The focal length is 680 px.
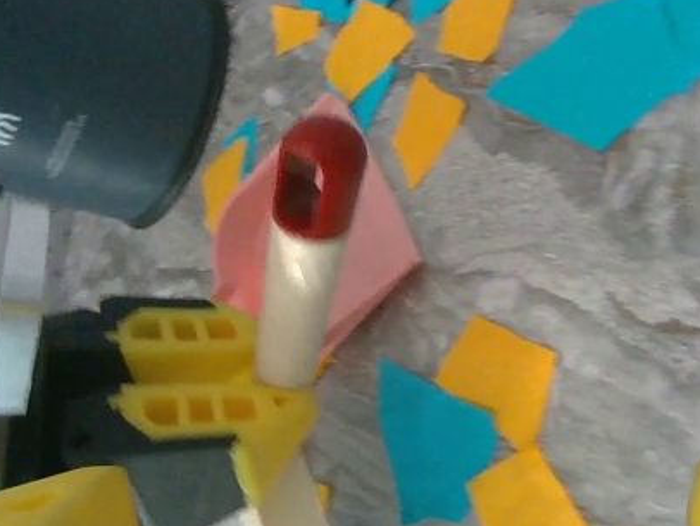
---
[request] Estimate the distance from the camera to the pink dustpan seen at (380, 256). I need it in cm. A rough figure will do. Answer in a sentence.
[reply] The pink dustpan seen at (380, 256) sits about 36 cm away.
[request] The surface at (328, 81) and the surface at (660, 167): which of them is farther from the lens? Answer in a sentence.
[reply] The surface at (328, 81) is further.
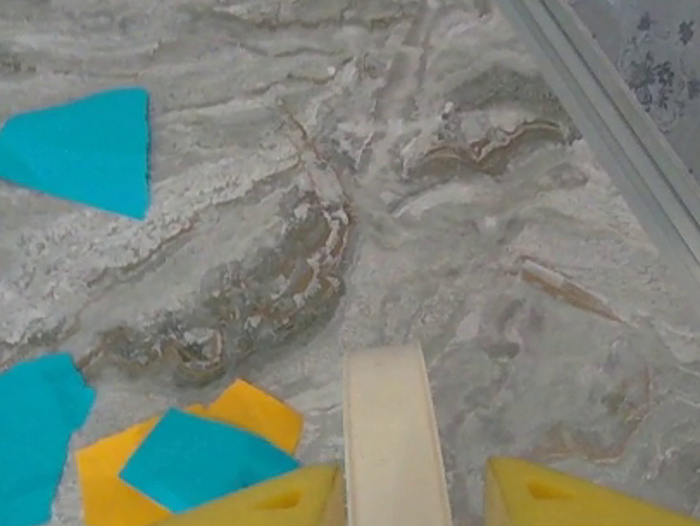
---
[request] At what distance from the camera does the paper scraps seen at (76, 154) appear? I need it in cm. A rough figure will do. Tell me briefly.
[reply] Depth: 31 cm.
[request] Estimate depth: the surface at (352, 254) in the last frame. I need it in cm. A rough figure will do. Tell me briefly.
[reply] Around 30 cm.
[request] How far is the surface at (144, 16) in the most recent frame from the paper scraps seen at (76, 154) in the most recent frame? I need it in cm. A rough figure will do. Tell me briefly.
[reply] Straight line: 9 cm.
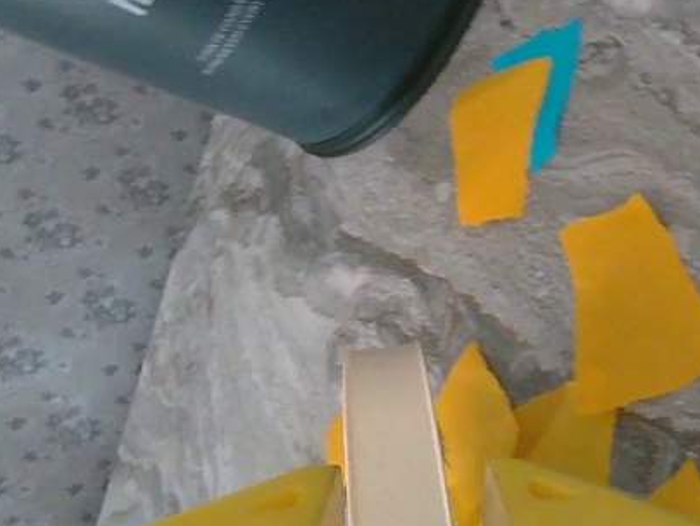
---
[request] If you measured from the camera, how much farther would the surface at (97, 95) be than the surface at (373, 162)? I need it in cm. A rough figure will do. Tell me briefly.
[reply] Looks like 23 cm.
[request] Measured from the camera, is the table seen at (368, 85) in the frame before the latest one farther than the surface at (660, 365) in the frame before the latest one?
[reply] Yes
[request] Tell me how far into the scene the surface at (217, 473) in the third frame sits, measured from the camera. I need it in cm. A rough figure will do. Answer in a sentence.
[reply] That's 44 cm.
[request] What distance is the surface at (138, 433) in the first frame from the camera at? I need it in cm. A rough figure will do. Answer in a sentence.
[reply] It's 20 cm away.
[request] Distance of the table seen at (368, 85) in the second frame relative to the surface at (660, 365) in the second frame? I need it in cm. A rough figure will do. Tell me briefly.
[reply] Estimated: 19 cm.
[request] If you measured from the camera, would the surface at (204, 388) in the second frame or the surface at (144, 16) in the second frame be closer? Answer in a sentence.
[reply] That's the surface at (204, 388) in the second frame.
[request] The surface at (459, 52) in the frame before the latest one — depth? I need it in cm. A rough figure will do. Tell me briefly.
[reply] 36 cm.
